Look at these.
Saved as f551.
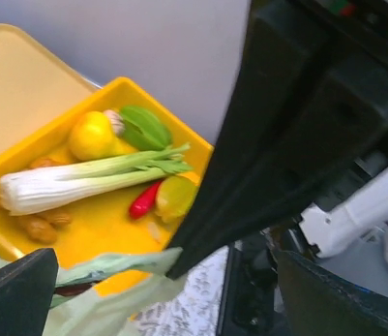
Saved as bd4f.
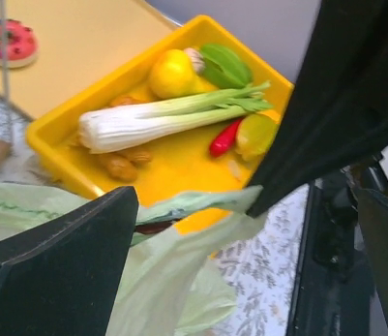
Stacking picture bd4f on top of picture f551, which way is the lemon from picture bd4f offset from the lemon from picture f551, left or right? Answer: right
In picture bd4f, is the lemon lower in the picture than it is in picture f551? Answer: no
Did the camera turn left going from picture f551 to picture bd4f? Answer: yes
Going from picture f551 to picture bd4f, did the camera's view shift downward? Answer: yes
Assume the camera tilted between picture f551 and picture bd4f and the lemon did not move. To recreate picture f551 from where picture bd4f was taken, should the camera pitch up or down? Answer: up
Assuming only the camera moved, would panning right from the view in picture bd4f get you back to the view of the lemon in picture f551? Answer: yes
